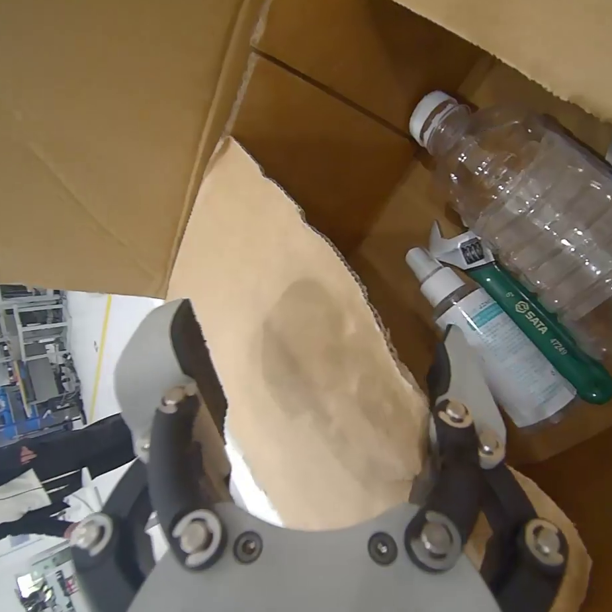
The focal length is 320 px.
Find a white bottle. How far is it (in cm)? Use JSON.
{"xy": [522, 378], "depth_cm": 17.8}
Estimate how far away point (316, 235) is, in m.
0.11
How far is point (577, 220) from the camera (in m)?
0.14
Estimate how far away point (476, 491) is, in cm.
6.7
